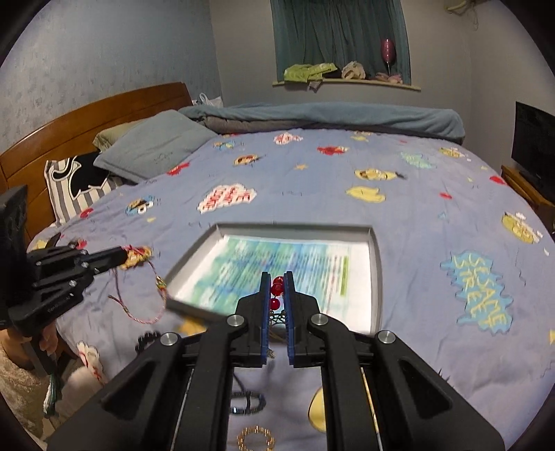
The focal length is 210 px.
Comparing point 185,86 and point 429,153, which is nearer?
point 429,153

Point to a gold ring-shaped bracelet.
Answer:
[255, 439]

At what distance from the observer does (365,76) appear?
181.8 cm

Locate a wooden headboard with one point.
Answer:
(86, 118)

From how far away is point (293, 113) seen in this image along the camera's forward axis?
3.651 feet

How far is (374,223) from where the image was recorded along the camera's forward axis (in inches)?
14.89

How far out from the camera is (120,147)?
0.802 metres

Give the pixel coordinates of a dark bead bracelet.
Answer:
(248, 402)

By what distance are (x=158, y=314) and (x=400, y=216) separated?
0.477m

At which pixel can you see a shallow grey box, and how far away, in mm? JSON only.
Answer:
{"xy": [376, 249], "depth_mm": 276}

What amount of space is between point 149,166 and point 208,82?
5.656 feet

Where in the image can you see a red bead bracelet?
(275,288)

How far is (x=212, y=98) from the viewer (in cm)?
200.2

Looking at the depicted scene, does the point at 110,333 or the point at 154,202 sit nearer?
the point at 110,333

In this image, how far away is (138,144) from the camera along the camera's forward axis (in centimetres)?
85.7

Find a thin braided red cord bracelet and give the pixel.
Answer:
[152, 305]

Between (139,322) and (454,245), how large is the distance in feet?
1.804

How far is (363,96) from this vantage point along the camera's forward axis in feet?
5.859

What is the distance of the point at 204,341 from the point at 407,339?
230 mm

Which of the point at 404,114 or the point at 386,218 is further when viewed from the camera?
the point at 404,114

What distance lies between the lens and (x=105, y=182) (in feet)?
2.580

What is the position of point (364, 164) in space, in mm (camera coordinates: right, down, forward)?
(292, -202, 627)

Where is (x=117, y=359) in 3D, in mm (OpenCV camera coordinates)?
(-240, 202, 212)
